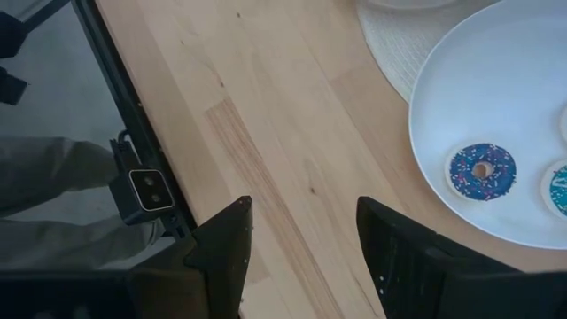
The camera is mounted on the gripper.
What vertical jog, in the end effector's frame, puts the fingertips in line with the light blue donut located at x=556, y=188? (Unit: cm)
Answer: 4.0 cm down
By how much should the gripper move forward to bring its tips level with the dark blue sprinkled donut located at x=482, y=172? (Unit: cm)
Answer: about 11.2 cm
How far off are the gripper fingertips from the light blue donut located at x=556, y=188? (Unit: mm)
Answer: about 221 mm
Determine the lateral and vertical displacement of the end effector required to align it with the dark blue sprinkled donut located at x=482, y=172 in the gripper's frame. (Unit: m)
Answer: 0.147 m right; 0.034 m down
